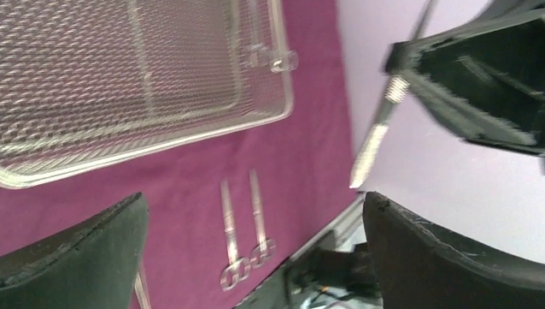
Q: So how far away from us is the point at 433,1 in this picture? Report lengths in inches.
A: 29.7 inches.
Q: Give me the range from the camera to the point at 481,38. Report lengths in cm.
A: 17.8 centimeters.
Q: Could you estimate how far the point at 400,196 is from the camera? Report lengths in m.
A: 0.869 meters.
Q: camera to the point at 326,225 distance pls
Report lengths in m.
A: 0.711 meters.
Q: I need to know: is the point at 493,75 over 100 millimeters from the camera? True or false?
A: True.
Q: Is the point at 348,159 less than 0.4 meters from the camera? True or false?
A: False.
